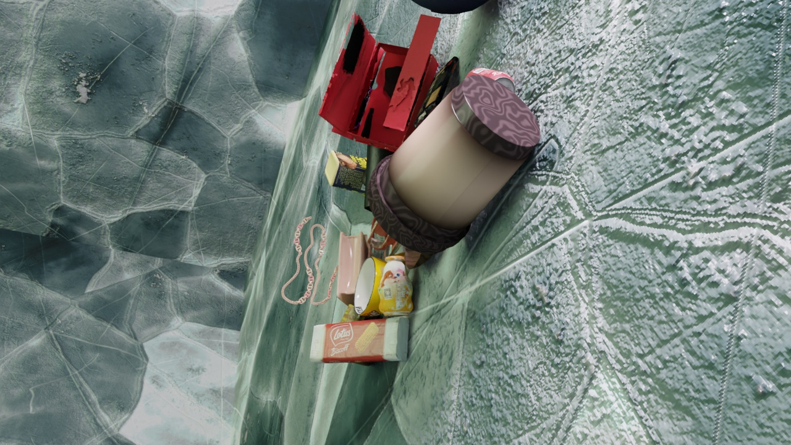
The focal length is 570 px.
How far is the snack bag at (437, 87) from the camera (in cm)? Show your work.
Edges: (458, 58), (415, 127)
Real span: about 15.5 cm
Apparent span = sqrt((458 - 415)^2 + (127 - 58)^2) = 81 px
Distance from the camera = focal length * real span / apparent span = 570 * 15.5 / 81 = 109.1 cm
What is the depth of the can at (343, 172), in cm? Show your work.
Edges: (325, 167), (365, 177)
Real span: about 10.9 cm
Apparent span = sqrt((365 - 325)^2 + (177 - 167)^2) = 41 px
Distance from the camera = focal length * real span / apparent span = 570 * 10.9 / 41 = 151.5 cm
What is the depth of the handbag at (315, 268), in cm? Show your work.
Edges: (311, 217), (285, 301)
Real span: about 19.7 cm
Apparent span = sqrt((311 - 285)^2 + (301 - 217)^2) = 88 px
Distance from the camera = focal length * real span / apparent span = 570 * 19.7 / 88 = 127.6 cm
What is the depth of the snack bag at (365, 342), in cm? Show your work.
Edges: (311, 342), (408, 338)
Real span: about 18.4 cm
Apparent span = sqrt((408 - 311)^2 + (342 - 338)^2) = 97 px
Distance from the camera = focal length * real span / apparent span = 570 * 18.4 / 97 = 108.1 cm
